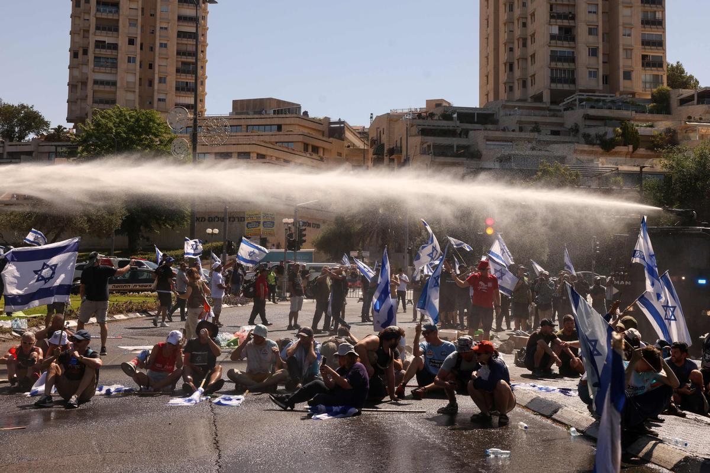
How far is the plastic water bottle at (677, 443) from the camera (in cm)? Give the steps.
Edges: (662, 438), (688, 446)
Physical span ≈ 27.0 cm
Apparent span = sqrt((688 - 662)^2 + (446 - 438)^2) = 27 px
Focal length ≈ 760 px
Depth = focal length * physical span / apparent span = 760 * 27.0 / 27 = 760.0 cm
